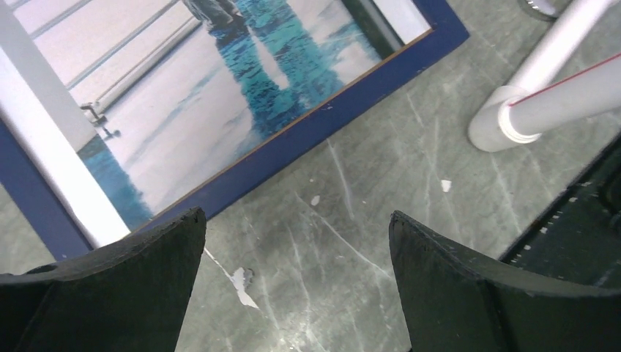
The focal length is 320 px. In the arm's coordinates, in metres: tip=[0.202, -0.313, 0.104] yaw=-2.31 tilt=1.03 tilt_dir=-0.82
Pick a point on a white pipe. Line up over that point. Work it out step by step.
White pipe: pixel (585, 95)
Going straight down, the gripper lands at: (286, 217)
Gap right in the picture ≈ 0.145 m
Gap up in the picture ≈ 0.061 m
Picture right, in the arm's axes = (cos(yaw), sin(yaw)) = (cos(-2.31), sin(-2.31)) = (-0.674, -0.739)
Picture up, in the arm's axes = (-sin(yaw), cos(yaw)) = (0.739, -0.674)
Move = gap right × picture right + gap up × picture up = 0.145 × (-0.674, -0.739) + 0.061 × (0.739, -0.674) = (-0.053, -0.148) m
Goal = tip + move = (0.202, -0.313) + (-0.053, -0.148) = (0.149, -0.461) m
Length of the move = √((-0.053)² + (-0.148)²) = 0.157 m
Lined up to begin with (within 0.02 m)? 0.157 ≥ 0.02, so no
